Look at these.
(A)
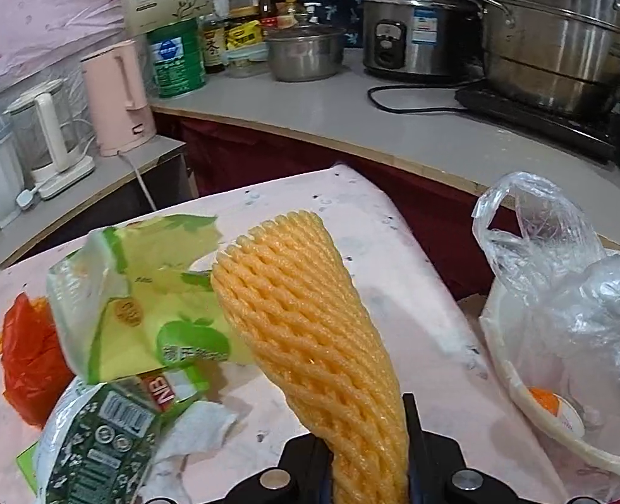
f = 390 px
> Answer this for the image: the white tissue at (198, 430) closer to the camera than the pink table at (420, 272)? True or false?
true
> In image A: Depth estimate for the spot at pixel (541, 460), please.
~19.6 cm
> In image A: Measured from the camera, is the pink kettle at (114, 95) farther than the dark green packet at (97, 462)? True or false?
true
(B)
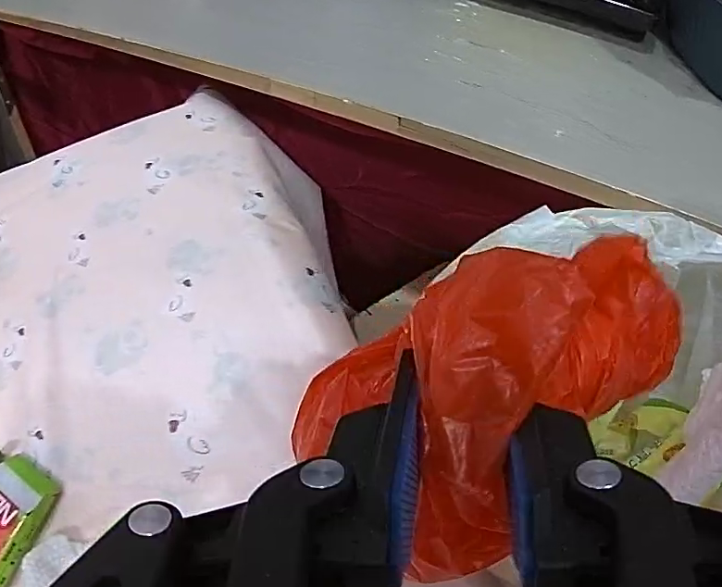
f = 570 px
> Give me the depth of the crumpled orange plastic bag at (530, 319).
~10.2 cm
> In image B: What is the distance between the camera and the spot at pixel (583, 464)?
~7.9 cm
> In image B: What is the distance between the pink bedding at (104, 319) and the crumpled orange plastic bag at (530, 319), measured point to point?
~29.1 cm
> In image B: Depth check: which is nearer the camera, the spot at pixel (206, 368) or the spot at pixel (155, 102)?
the spot at pixel (206, 368)
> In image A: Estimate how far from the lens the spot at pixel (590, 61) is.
~42.0 cm
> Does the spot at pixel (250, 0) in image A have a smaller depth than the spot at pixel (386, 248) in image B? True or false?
false
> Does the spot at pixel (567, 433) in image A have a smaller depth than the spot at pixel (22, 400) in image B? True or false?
true
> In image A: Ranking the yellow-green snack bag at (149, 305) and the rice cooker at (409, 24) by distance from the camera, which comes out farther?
the rice cooker
